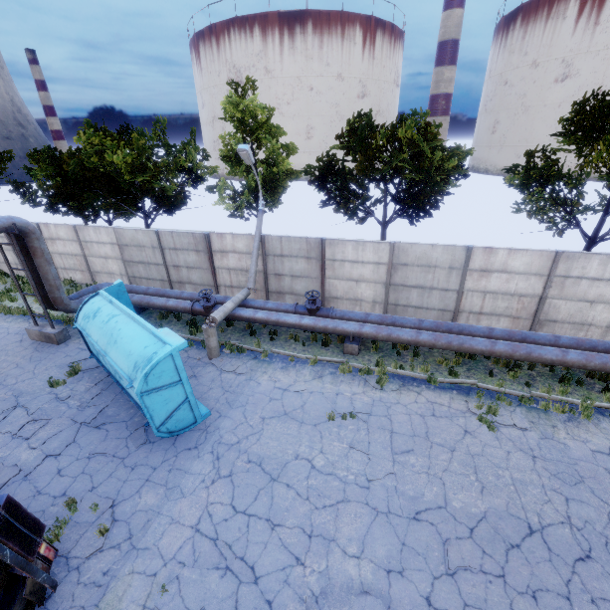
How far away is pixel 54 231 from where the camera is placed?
18.5 m

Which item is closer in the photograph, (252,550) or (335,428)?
(252,550)

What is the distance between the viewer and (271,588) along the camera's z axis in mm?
5890

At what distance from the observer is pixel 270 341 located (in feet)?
44.2

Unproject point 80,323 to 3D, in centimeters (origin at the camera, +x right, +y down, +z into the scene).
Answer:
(-781, 67, 1094)

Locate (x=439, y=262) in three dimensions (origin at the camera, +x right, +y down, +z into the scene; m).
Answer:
(5.42, -1.72, 12.96)

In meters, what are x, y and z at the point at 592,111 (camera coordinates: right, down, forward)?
(10.97, -7.35, 12.40)

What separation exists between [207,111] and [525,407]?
299ft

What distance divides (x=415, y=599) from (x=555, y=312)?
11442 millimetres

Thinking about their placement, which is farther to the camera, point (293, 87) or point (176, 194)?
point (293, 87)

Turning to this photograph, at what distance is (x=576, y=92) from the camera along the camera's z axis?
57.9 meters

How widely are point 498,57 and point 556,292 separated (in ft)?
285

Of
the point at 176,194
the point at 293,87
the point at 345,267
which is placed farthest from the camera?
the point at 293,87

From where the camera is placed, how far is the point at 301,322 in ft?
41.2

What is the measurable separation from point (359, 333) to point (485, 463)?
545 centimetres

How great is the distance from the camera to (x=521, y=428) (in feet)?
29.9

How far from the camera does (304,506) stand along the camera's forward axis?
23.8 ft

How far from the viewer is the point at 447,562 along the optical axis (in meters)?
6.23

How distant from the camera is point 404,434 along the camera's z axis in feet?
29.6

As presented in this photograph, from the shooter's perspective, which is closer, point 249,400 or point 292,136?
point 249,400

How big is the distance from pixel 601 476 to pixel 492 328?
5.05 m

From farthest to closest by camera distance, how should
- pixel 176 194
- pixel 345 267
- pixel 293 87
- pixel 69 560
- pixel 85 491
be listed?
pixel 293 87 → pixel 176 194 → pixel 345 267 → pixel 85 491 → pixel 69 560

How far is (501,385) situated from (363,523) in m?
6.57
